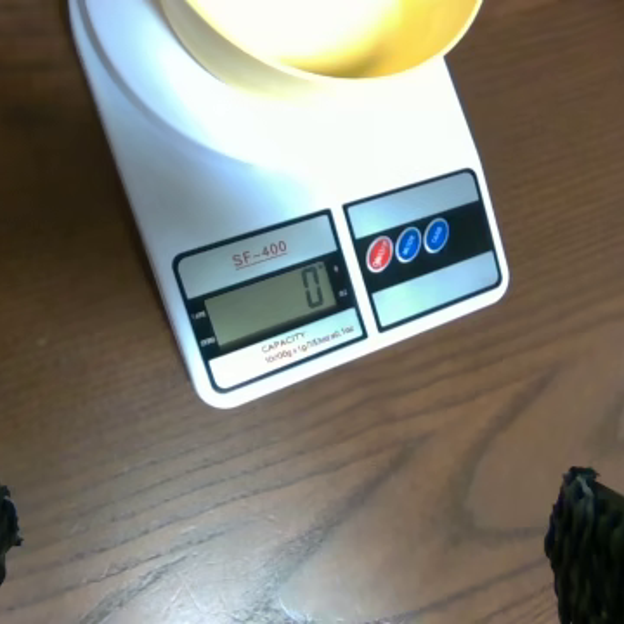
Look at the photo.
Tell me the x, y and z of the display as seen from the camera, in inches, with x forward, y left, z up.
(8.8, 0.0, 0.2)
